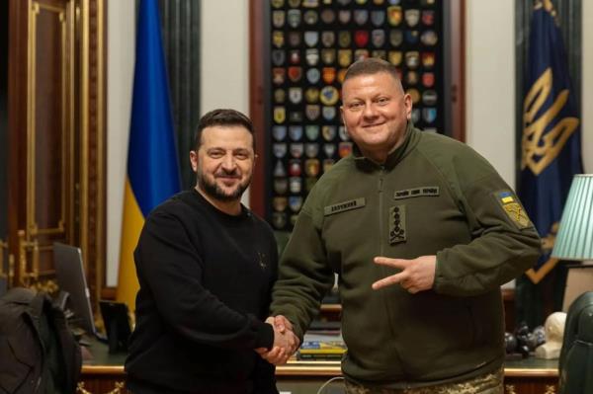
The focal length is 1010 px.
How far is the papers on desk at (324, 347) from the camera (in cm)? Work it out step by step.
Edges: (298, 350), (345, 348)
True size ≈ 17.3 cm
Apparent size = √((345 − 298)² + (350 − 348)²) = 47 px
Depth = focal length × true size ÷ apparent size = 1010 × 17.3 ÷ 47 = 371.8 cm
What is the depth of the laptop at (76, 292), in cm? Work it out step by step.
Edges: (68, 244), (87, 332)
True size ≈ 37.5 cm
Apparent size = √((87 − 68)² + (332 − 244)²) = 90 px
Depth = focal length × true size ÷ apparent size = 1010 × 37.5 ÷ 90 = 420.8 cm
